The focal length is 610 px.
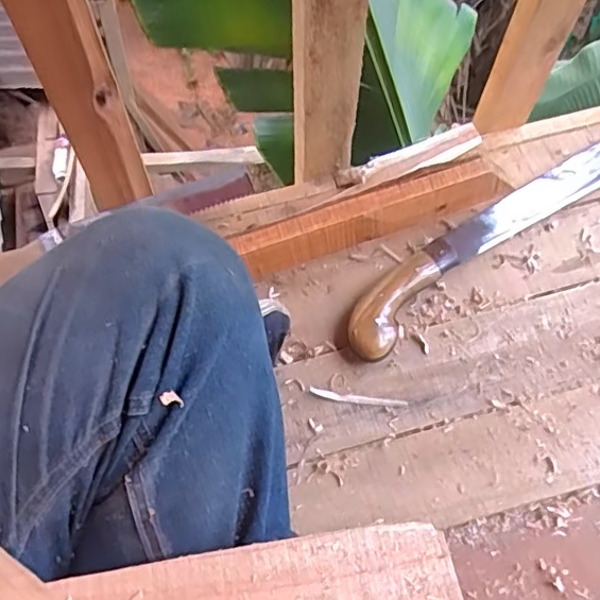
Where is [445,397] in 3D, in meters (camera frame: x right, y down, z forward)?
(0.133, 0.089, 0.552)

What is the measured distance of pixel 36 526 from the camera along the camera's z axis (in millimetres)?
321

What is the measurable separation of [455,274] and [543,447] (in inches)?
7.13

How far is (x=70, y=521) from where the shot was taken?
33.1 centimetres

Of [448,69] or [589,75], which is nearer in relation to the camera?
[448,69]

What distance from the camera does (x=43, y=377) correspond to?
0.315m

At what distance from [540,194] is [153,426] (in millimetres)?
485

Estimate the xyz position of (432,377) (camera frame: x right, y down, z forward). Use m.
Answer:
(0.122, 0.072, 0.560)

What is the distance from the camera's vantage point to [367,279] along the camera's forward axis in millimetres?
603

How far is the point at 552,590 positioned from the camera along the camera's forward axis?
1.571 ft

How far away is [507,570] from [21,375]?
40.0cm

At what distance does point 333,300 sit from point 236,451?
0.890 ft

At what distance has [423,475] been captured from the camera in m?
0.519

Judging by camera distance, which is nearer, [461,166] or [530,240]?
[461,166]

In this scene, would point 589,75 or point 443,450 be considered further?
point 589,75

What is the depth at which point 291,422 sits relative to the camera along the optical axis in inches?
21.31

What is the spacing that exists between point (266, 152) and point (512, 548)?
879 mm

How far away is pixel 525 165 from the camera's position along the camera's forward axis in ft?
2.141

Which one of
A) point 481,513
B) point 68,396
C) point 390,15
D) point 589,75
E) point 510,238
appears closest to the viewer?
point 68,396

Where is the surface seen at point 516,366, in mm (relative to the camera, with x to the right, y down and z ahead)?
(200, 62, 561)

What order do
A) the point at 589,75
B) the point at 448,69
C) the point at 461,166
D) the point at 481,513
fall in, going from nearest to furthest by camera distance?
the point at 481,513 → the point at 461,166 → the point at 448,69 → the point at 589,75

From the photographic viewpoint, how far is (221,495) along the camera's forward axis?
0.346 m

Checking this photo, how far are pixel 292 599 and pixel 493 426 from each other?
29.1 cm
